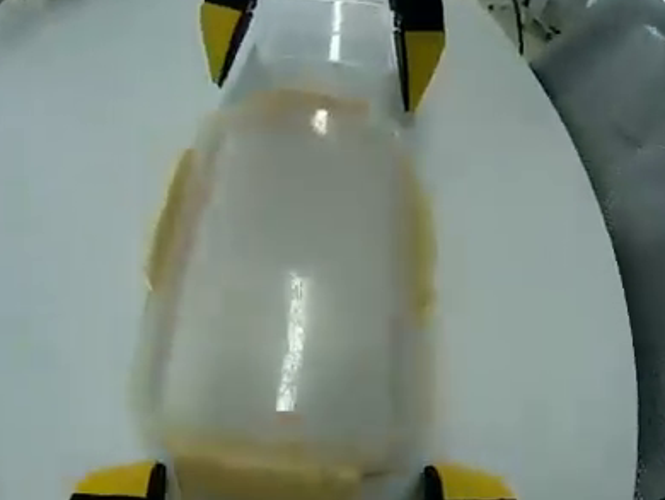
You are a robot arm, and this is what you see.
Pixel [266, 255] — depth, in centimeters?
15 cm
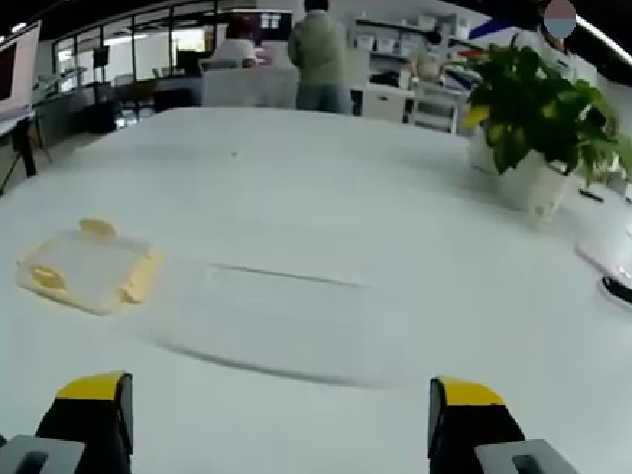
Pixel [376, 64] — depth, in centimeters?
441 cm
